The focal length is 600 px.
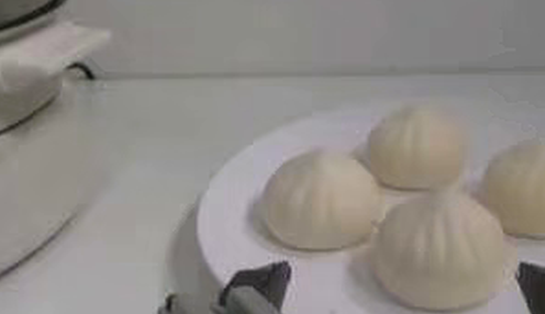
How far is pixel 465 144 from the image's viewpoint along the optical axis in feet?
1.436

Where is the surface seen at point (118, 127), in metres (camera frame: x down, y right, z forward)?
(-0.029, -0.145, 0.615)

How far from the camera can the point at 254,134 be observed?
0.574m

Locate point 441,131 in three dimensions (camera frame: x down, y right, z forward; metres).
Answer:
(-0.019, 0.123, 0.425)

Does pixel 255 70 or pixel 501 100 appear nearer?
pixel 501 100

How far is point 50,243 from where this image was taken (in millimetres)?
444

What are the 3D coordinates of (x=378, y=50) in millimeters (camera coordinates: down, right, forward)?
(-124, 125, 686)

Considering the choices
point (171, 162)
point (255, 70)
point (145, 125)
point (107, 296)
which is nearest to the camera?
point (107, 296)

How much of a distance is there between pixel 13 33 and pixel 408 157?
10.21 inches

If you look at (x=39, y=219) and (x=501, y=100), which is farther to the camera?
(x=501, y=100)

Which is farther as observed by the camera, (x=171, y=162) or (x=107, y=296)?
(x=171, y=162)

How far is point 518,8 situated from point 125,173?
1.470 ft

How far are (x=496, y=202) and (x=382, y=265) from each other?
100 mm

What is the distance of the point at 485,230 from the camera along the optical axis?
313mm

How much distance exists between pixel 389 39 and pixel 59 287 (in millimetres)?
440

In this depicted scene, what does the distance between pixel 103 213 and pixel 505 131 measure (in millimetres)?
339

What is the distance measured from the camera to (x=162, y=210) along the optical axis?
1.527ft

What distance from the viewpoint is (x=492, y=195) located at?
38.2 centimetres

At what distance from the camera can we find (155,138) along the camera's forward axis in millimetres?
585

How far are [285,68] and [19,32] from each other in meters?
0.381

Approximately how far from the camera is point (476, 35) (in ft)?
2.163

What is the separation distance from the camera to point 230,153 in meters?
0.542

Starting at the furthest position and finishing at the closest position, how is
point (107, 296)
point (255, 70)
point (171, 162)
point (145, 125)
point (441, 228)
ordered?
point (255, 70) > point (145, 125) > point (171, 162) > point (107, 296) > point (441, 228)
